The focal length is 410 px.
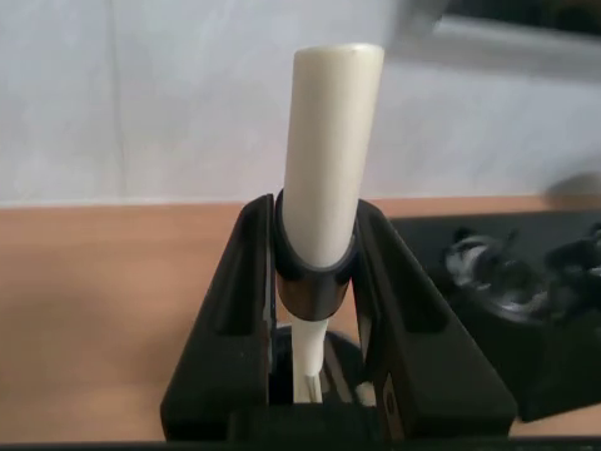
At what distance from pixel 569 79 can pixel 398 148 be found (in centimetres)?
33.1

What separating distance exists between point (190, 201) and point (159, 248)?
6.11 inches

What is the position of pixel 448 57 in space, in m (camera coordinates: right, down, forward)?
(0.242, -0.276, 0.671)

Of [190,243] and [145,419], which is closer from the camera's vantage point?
[145,419]

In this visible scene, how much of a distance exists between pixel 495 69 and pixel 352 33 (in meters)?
0.250

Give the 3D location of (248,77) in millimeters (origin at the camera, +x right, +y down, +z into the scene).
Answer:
(-87, -248, 673)

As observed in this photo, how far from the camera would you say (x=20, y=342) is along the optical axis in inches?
18.64

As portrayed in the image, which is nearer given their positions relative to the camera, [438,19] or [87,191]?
[438,19]

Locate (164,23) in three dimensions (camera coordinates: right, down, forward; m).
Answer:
(-0.198, -0.295, 0.579)

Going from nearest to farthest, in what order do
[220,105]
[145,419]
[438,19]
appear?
[145,419] → [438,19] → [220,105]

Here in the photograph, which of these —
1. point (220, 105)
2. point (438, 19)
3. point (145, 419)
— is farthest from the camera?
point (220, 105)

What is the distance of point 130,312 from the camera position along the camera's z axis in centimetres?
54.9

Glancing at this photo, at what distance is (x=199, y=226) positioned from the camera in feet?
2.361

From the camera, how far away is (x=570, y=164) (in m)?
0.885

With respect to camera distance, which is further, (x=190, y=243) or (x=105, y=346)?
(x=190, y=243)

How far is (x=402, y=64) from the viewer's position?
66.7 cm

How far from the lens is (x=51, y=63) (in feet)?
1.860

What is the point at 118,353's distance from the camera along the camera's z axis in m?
0.498

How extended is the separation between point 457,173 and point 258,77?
0.434 m

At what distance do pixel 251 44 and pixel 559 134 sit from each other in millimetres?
618

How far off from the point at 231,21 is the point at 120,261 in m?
0.402

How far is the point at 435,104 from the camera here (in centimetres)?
70.8

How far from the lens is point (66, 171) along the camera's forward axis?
69.1cm
